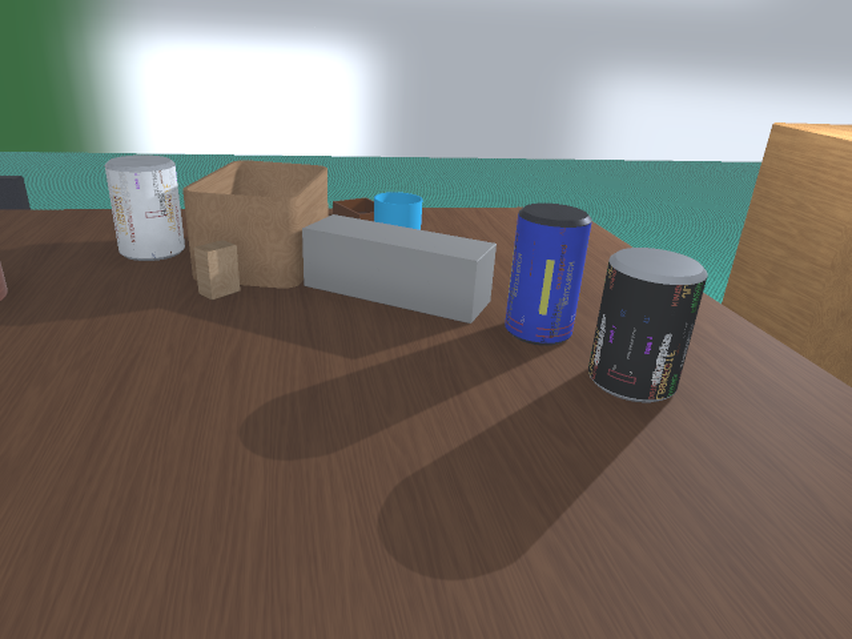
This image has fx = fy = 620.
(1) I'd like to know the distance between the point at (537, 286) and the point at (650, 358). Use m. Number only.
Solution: 0.123
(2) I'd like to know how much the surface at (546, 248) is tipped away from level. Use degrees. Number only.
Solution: 90
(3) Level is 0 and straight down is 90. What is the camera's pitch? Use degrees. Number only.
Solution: 25
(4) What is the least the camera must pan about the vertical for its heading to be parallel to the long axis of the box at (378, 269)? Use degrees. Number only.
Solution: 69
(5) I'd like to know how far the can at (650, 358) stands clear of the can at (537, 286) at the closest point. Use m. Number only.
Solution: 0.041
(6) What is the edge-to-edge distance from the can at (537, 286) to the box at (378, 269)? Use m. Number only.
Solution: 0.031
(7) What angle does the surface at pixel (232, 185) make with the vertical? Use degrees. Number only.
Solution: 0
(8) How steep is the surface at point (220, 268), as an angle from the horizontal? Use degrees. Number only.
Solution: 90
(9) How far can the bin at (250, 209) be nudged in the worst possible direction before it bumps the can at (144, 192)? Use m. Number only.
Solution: 0.041
